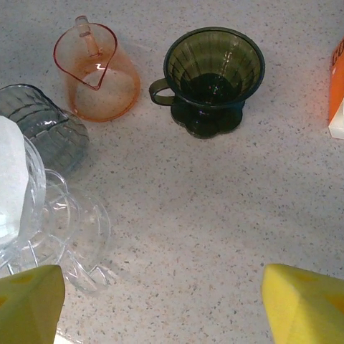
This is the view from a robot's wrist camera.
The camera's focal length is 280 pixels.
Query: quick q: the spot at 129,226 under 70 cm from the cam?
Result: yes
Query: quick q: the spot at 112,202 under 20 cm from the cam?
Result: no
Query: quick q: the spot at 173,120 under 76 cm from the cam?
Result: yes
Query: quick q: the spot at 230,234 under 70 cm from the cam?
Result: yes
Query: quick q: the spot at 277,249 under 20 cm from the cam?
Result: no
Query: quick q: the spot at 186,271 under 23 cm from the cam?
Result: no
